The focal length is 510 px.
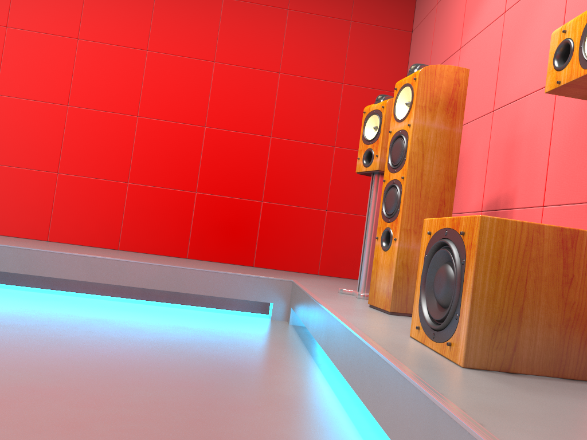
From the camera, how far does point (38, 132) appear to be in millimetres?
3689

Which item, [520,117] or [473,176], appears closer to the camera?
[520,117]

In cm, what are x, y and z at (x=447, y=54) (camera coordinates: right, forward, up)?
(97, 321, 104)

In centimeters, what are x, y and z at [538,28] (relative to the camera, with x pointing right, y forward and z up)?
(106, 220, 83)

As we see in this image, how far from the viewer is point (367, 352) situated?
1.34 metres

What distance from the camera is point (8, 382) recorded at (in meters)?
1.41

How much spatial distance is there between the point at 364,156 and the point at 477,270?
1.53 meters

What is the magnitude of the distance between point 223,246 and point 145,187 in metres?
0.72

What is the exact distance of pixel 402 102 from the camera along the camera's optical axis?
7.13 ft

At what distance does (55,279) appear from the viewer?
3.11 metres

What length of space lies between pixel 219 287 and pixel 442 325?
191 cm

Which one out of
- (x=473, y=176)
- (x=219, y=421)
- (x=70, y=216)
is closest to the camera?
(x=219, y=421)

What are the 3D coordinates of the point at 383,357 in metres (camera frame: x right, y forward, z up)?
(0.21, 1.20, -0.32)

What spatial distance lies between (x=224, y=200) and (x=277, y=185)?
0.42m

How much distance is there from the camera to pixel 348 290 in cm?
264

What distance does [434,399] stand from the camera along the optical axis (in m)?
0.89

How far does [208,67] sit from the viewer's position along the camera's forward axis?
3.84 meters

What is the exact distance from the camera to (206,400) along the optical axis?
1.48m

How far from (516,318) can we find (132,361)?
49.4 inches

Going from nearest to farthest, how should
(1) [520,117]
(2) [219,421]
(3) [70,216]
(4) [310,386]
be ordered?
(2) [219,421]
(4) [310,386]
(1) [520,117]
(3) [70,216]

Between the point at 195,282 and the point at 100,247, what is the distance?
1.11 metres

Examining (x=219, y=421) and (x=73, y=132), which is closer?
(x=219, y=421)

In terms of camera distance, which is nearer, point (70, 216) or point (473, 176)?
point (473, 176)
